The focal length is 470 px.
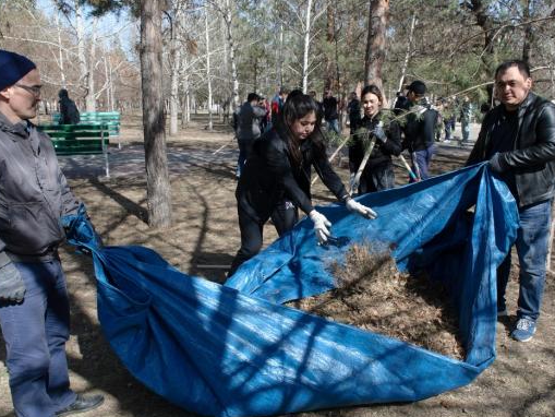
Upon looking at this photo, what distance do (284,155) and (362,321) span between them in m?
1.12

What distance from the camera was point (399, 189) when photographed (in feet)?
10.1

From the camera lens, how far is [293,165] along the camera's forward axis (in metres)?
2.82

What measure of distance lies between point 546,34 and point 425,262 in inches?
116

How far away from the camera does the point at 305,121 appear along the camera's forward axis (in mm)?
2695

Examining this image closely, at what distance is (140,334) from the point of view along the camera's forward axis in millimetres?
2177

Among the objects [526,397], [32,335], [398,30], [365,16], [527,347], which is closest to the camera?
[32,335]

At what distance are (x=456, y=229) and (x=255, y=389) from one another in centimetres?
174

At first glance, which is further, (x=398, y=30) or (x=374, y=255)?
(x=398, y=30)

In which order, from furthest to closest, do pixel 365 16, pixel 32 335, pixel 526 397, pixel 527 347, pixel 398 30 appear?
1. pixel 365 16
2. pixel 398 30
3. pixel 527 347
4. pixel 526 397
5. pixel 32 335

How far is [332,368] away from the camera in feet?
6.72

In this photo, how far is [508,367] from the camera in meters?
2.58

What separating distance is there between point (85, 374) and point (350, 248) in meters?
1.83

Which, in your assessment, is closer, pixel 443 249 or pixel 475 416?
pixel 475 416

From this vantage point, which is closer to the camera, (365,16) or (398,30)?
(398,30)

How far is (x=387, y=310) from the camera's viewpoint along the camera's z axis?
2.96 m

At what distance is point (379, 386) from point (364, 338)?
248 millimetres

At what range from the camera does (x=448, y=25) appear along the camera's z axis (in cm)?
639

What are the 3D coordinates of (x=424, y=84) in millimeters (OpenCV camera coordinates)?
(1403, -1177, 4438)

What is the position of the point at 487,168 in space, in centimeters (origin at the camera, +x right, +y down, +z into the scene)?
(121, -23, 268)

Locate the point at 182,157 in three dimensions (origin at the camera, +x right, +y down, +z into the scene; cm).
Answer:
(-246, -131, 1214)

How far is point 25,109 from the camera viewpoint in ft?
6.07

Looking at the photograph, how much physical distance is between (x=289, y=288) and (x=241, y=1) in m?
7.74
